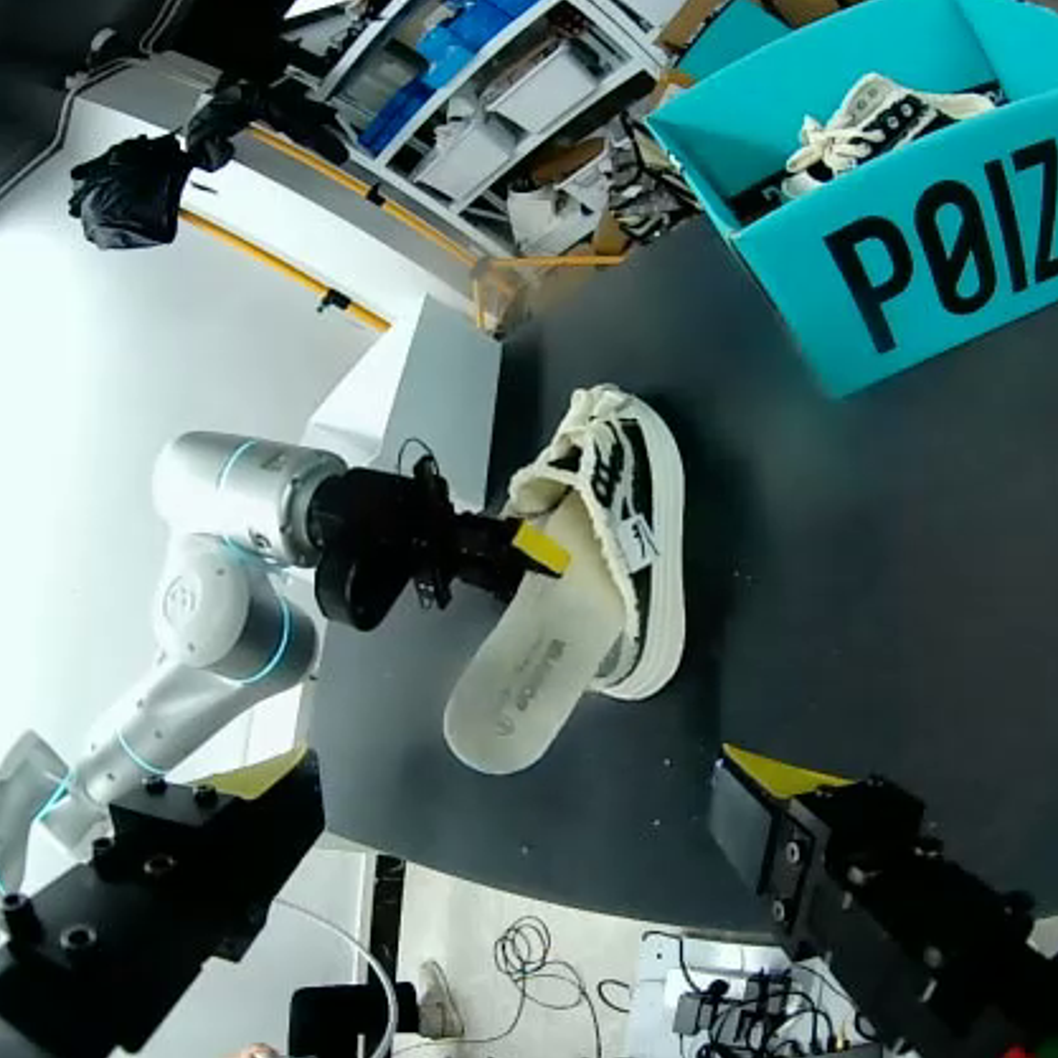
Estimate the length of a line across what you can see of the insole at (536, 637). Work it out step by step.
Real span ≈ 6.5 cm
Edges: (503, 620), (597, 671)
Span in the image = √((597 − 503)² + (671 − 620)²) = 107 px
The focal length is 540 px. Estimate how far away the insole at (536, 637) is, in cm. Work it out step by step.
Depth = focal length × real span ÷ span in the image = 540 × 6.5 ÷ 107 = 32.8 cm
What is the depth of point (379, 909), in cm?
158.6
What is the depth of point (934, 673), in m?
0.219
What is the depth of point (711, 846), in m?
0.279
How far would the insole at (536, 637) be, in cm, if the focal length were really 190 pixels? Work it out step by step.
Depth = focal length × real span ÷ span in the image = 190 × 6.5 ÷ 107 = 11.5 cm
